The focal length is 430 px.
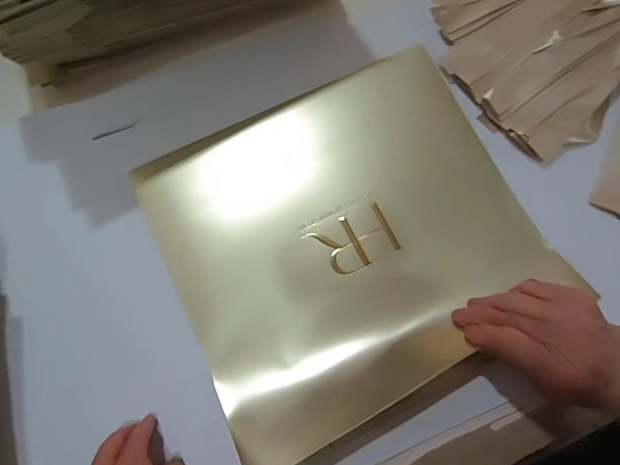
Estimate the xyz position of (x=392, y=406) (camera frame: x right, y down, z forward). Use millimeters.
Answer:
(66, 138, 328)

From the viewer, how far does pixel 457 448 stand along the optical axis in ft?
1.034

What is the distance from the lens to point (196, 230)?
37.8 centimetres

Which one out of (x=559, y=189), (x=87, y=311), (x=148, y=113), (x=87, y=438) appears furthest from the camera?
(x=559, y=189)

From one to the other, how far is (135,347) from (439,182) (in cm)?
34.7

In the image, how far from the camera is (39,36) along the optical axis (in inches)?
15.82

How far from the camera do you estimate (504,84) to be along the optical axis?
40.1cm

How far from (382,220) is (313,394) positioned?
157mm

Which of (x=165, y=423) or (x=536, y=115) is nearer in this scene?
(x=536, y=115)

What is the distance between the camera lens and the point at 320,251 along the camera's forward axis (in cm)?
37.4

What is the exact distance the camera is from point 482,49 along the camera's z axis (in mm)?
420

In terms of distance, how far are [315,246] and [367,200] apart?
2.42 inches

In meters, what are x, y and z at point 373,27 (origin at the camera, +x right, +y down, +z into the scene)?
(0.084, -0.263, 0.558)

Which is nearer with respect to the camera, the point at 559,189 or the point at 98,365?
the point at 98,365

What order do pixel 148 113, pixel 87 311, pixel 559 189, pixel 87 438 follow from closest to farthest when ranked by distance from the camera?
pixel 87 438 < pixel 87 311 < pixel 148 113 < pixel 559 189

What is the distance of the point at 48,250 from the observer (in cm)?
42.7

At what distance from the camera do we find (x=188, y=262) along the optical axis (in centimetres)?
37.1

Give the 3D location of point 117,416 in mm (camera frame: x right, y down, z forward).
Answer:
(-182, 175, 415)

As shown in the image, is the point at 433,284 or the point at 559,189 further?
the point at 559,189

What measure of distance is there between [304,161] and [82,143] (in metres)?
0.217

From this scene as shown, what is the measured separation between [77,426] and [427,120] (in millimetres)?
416

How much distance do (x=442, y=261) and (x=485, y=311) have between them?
6.7 centimetres

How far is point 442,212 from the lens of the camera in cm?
38.0
